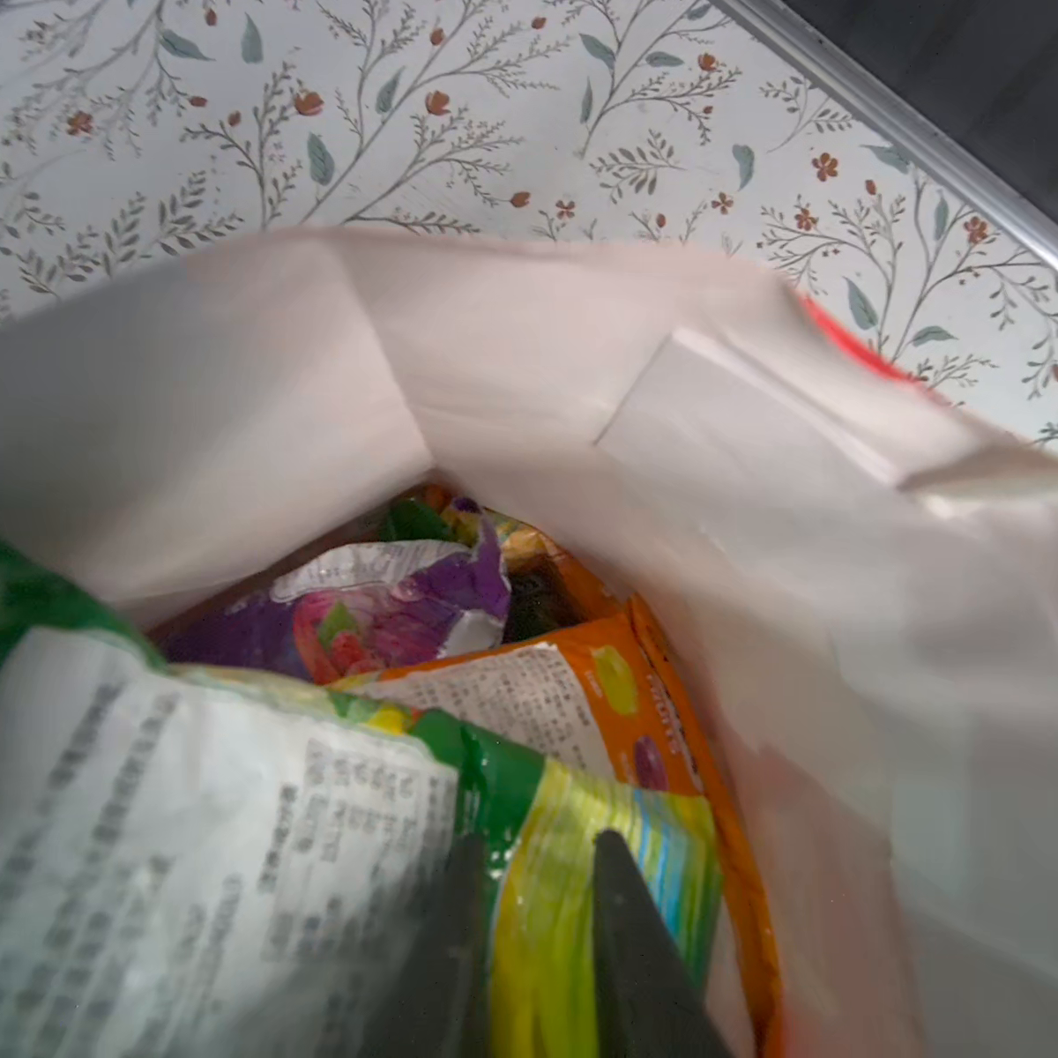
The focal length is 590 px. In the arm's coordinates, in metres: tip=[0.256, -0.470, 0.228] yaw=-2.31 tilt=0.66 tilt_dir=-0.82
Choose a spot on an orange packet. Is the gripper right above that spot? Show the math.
Orange packet: pixel (531, 692)
Where the gripper would land: (539, 863)
Error right in the picture ~ 0.000 m
Error up in the picture ~ 0.023 m
Picture right, in the arm's axes = (cos(yaw), sin(yaw)) = (cos(-2.31), sin(-2.31)) = (-0.674, -0.739)
Picture up, in the arm's axes = (-sin(yaw), cos(yaw)) = (0.739, -0.674)
Move = error right * picture right + error up * picture up = 0.000 * (-0.674, -0.739) + 0.023 * (0.739, -0.674) = (0.017, -0.016) m
New position = tip + move = (0.256, -0.470) + (0.017, -0.016) = (0.273, -0.486) m
Length of the move = sqrt(0.017**2 + (-0.016)**2) = 0.023 m
Lined up (within 0.02 m)? 0.023 >= 0.02, so no
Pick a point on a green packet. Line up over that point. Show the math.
Green packet: pixel (2, 897)
Where the gripper would land: (539, 863)
Error right in the picture ~ -0.059 m
Error up in the picture ~ 0.007 m (as if seen from straight overhead; perspective puts the point's pixel below the landing spot)
Picture right, in the arm's axes = (cos(yaw), sin(yaw)) = (cos(-2.31), sin(-2.31)) = (-0.674, -0.739)
Picture up, in the arm's axes = (-sin(yaw), cos(yaw)) = (0.739, -0.674)
Move = error right * picture right + error up * picture up = -0.059 * (-0.674, -0.739) + 0.007 * (0.739, -0.674) = (0.045, 0.039) m
New position = tip + move = (0.256, -0.470) + (0.045, 0.039) = (0.301, -0.431) m
Length of the move = sqrt(0.045**2 + 0.039**2) = 0.060 m
Already lined up (within 0.02 m)? 0.060 >= 0.02, so no
